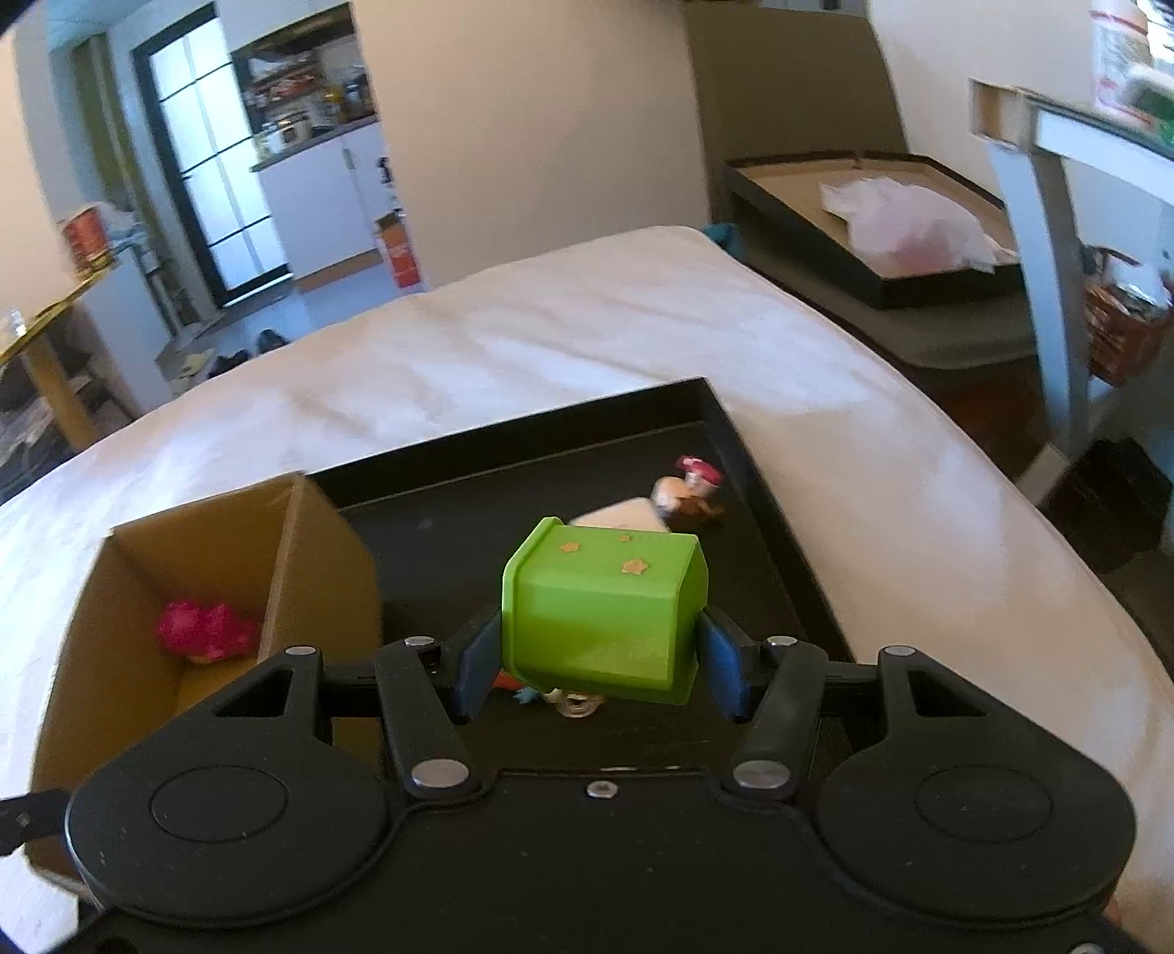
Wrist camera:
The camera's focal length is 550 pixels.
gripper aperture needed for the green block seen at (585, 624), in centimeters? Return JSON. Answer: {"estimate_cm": 4.4}
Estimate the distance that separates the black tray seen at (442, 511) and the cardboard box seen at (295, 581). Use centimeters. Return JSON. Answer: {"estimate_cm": 13.6}
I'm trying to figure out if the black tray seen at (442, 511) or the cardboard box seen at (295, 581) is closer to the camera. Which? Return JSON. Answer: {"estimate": "cardboard box"}
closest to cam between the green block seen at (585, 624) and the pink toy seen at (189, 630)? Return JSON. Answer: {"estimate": "green block"}
